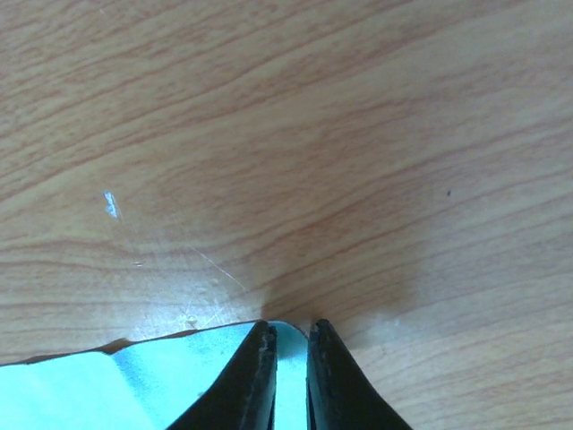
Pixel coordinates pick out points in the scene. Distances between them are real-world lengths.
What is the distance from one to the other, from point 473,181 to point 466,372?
5.5cm

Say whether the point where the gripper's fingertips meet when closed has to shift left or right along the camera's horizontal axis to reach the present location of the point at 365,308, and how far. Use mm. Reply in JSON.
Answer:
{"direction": "right", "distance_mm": 20}

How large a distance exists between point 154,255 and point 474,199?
8.1 cm

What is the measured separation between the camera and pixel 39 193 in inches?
3.51

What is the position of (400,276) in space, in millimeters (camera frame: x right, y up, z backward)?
(29, -16, -89)

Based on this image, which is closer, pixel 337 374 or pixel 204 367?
pixel 337 374

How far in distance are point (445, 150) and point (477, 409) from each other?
77 mm

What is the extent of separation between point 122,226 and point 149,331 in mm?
32

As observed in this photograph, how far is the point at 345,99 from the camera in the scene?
7.7 cm

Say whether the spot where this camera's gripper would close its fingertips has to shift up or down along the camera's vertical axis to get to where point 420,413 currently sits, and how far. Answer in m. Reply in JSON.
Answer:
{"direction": "down", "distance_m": 0.026}

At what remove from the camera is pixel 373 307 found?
9.3 cm

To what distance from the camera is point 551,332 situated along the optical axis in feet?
0.299

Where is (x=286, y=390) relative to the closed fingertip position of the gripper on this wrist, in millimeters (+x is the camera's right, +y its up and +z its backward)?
(-1, -19, -7)

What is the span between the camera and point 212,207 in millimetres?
87

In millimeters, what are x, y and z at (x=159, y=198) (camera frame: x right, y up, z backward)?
(-32, 4, -87)

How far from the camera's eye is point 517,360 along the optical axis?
0.094 m

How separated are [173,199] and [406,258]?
0.060 metres

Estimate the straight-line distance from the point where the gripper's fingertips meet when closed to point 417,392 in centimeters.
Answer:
4.1

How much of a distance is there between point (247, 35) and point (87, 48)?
0.036 m

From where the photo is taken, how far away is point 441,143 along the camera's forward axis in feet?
0.259

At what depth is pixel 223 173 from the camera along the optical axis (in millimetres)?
84

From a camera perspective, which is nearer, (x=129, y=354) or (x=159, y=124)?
(x=159, y=124)

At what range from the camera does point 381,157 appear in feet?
0.264

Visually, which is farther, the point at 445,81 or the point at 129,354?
the point at 129,354

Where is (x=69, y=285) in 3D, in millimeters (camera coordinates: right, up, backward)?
(-61, -20, -97)
